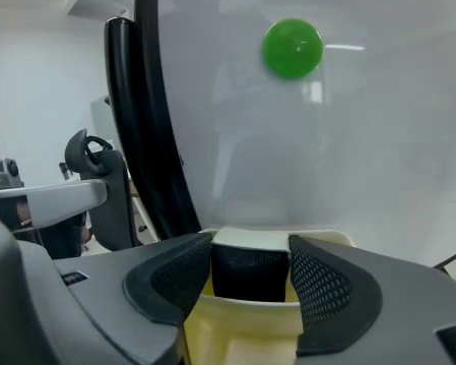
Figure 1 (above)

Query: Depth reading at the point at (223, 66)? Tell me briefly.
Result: Somewhere near 0.066 meters.
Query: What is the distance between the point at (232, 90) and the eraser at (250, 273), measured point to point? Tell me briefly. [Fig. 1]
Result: About 0.111 meters.
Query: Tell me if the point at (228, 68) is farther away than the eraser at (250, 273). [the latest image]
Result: no
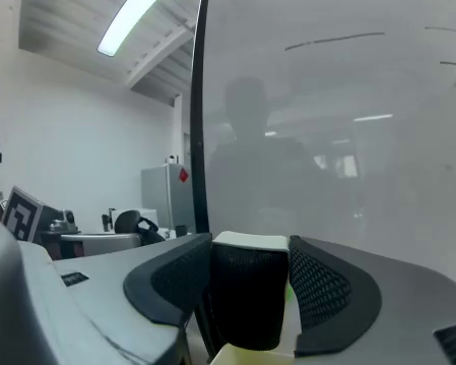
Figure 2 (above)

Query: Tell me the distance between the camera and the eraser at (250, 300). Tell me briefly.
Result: 0.092 meters from the camera.
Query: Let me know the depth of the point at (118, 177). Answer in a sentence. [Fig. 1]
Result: It's roughly 0.494 meters from the lens.
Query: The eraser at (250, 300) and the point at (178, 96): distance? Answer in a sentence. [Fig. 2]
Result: It comes to 3.387 meters.
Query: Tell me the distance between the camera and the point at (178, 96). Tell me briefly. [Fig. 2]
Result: Roughly 2.793 meters from the viewpoint.
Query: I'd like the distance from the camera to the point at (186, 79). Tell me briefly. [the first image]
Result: Roughly 0.071 meters.
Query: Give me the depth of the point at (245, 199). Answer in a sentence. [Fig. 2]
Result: The camera is 0.162 meters from the point at (245, 199).
